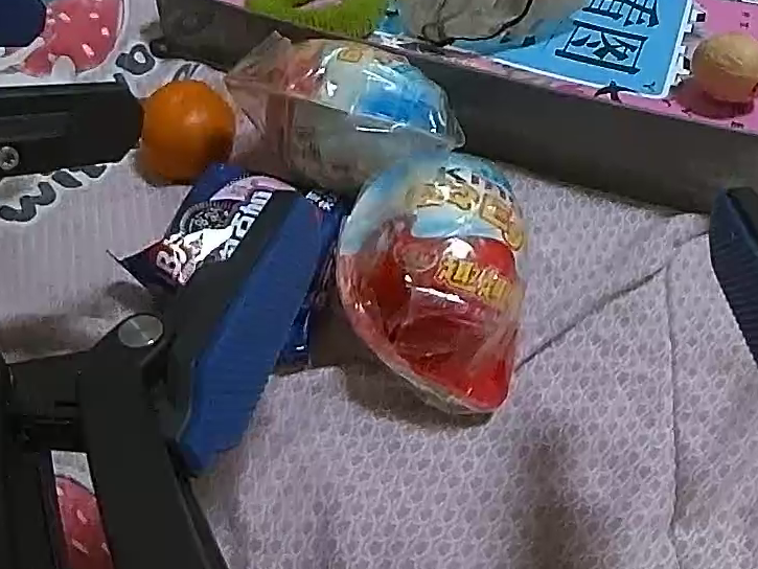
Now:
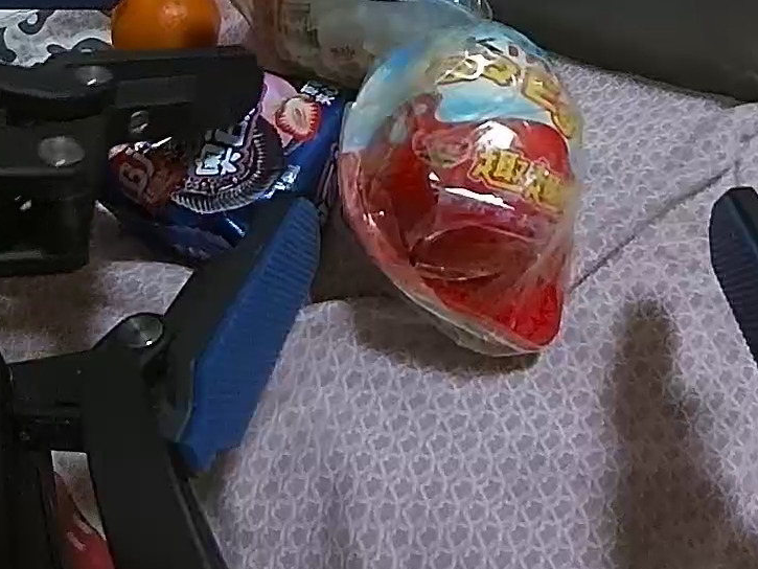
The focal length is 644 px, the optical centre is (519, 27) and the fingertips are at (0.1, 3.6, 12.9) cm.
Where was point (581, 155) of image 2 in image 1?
[530, 260]
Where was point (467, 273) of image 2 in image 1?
[433, 350]
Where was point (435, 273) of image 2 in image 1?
[409, 349]
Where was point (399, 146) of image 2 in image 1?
[383, 254]
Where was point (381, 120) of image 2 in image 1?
[369, 233]
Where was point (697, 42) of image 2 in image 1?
[642, 161]
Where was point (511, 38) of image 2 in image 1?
[474, 167]
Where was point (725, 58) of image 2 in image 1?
[665, 173]
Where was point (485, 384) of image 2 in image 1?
[448, 436]
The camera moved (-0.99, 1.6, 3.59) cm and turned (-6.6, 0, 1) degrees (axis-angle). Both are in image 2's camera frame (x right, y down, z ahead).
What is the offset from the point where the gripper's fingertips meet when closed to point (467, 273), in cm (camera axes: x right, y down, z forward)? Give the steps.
In image 1: (433, 350)
Lens distortion: too large to triangulate
Depth ≈ 11.0 cm
Right of the camera ≈ -0.9 cm
Down from the camera ≈ 4.4 cm
From the fingertips = (right, down, depth) - fingertips = (-0.9, 4.4, 11.0) - (0.1, 3.6, 12.9) = (-1.0, 0.8, -1.9) cm
Would the fingertips close on that exact spot? yes
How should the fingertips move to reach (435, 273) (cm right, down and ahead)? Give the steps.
In image 1: (409, 349)
Lens distortion: too large to triangulate
Depth ≈ 10.9 cm
Right of the camera ≈ -1.5 cm
Down from the camera ≈ 4.4 cm
From the fingertips = (right, down, depth) - fingertips = (-1.5, 4.4, 10.9) - (0.1, 3.6, 12.9) = (-1.6, 0.8, -2.0) cm
Would the fingertips close on that exact spot? yes
